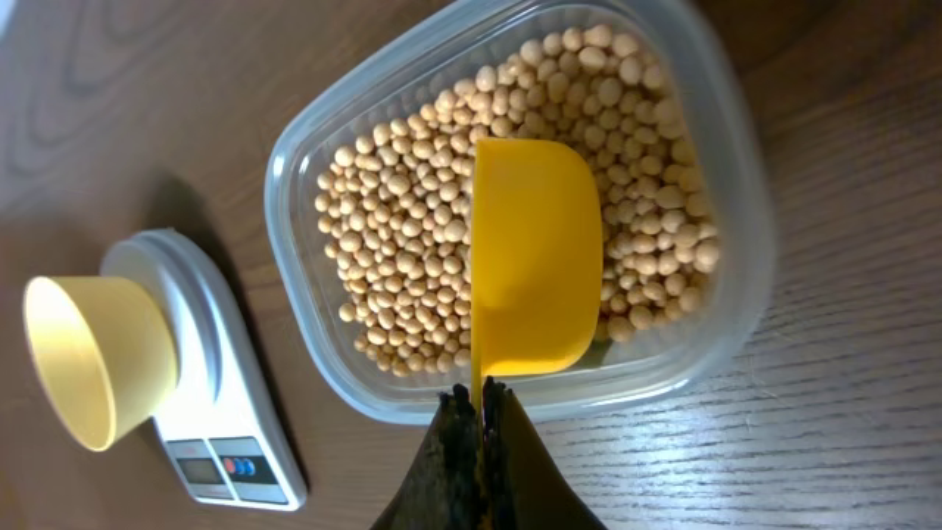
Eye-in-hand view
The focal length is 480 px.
What is the true 3D distance from the bright-yellow plastic scoop at x=537, y=215 to the scale at x=221, y=435? Answer in a sentence. -> Measured in 3D, the distance from the bright-yellow plastic scoop at x=537, y=215 to the scale at x=221, y=435 is 13.2 inches.
The bright-yellow plastic scoop — real length? Answer in a sentence. -> Tip to tip, the bright-yellow plastic scoop measures about 2.2 inches.
Quick one: depth of the scale? Answer in a sentence. -> The z-distance from the camera to the scale is 13.6 inches.
